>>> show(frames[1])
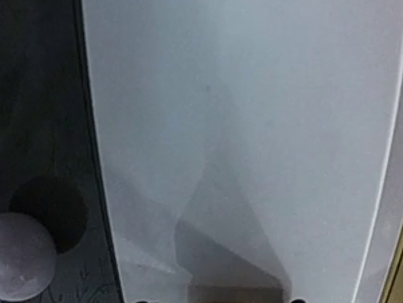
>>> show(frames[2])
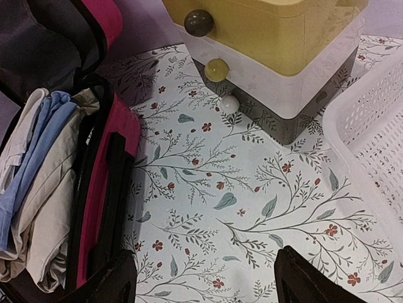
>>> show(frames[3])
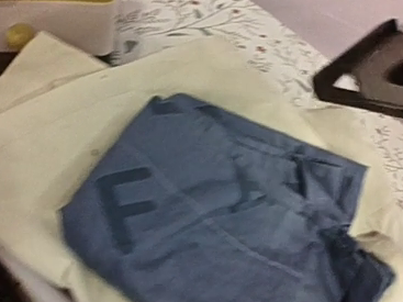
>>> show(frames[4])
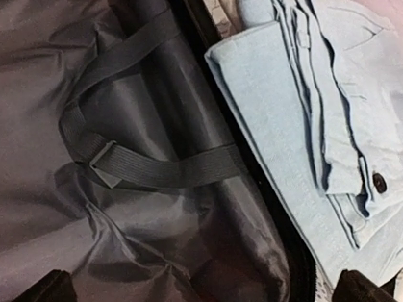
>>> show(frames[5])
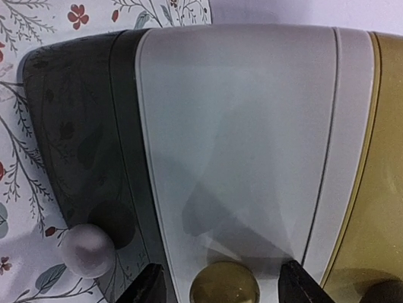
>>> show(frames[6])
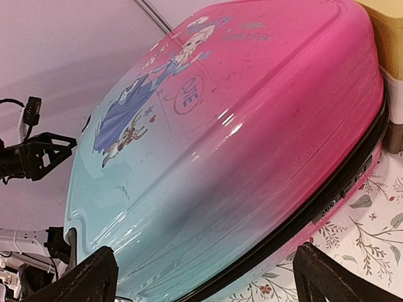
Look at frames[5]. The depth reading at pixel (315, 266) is 0.083 m.
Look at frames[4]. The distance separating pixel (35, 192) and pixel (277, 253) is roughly 0.185 m.
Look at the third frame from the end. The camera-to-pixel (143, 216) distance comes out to 0.251 m.
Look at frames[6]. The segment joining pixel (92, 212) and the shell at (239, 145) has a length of 0.141 m.
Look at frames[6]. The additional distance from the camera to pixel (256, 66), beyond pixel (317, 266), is 0.067 m.
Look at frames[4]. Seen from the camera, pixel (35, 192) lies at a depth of 0.228 m.
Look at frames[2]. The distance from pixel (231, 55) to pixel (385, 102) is 0.232 m.
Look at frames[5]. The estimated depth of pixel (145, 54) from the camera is 0.076 m.
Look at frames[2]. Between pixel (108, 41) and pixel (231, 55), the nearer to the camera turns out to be pixel (231, 55).
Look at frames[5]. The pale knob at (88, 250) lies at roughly 0.112 m from the camera.
